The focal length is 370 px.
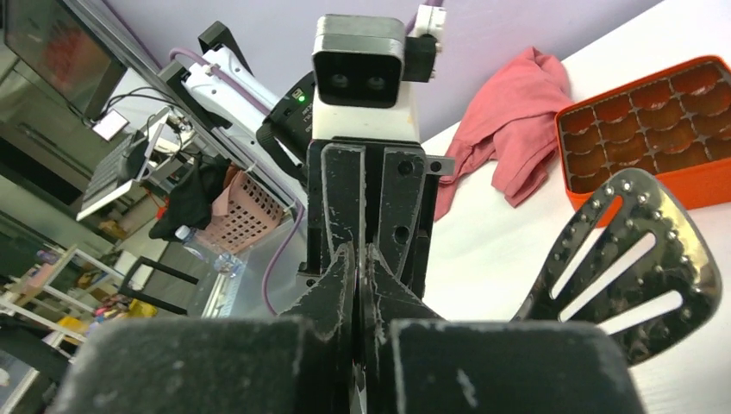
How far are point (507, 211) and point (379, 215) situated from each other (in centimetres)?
42.5

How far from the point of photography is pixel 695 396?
0.987ft

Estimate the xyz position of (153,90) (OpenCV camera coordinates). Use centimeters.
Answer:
(-43.6, -24.4, 76.9)

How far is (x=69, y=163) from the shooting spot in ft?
14.256

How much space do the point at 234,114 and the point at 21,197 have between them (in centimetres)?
535.4

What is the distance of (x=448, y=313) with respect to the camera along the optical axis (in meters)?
0.499

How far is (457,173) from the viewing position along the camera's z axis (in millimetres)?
662

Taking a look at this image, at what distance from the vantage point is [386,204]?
180 millimetres

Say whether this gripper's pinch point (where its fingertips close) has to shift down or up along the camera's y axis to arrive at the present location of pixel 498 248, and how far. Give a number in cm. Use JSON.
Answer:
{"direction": "down", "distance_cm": 4.0}

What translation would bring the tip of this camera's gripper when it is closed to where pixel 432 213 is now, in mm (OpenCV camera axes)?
(37, -14, 43)

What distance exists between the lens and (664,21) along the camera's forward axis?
61.2 cm

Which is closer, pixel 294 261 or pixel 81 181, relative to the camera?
pixel 294 261

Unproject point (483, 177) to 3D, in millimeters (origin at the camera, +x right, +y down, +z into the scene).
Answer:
(204, -53, 637)

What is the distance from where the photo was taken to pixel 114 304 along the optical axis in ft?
11.329

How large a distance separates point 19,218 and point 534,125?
5.444m

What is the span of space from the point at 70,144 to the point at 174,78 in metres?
5.072

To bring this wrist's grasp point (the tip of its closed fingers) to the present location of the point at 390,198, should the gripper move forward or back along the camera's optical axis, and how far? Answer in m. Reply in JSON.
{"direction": "forward", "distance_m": 0.031}

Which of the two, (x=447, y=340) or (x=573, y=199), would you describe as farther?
(x=573, y=199)

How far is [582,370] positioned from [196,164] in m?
0.987

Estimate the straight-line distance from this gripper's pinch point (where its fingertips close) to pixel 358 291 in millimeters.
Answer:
55

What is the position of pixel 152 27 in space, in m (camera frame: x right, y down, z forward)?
(-0.416, -0.356, 0.727)

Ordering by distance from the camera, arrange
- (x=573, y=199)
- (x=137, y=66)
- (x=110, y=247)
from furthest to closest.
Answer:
(x=110, y=247), (x=137, y=66), (x=573, y=199)

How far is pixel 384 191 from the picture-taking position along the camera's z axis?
0.180 meters

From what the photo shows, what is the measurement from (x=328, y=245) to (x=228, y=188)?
778 millimetres

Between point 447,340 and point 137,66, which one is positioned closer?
point 447,340

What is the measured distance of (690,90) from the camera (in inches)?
17.31

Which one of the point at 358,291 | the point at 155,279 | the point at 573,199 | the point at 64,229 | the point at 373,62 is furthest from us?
the point at 64,229
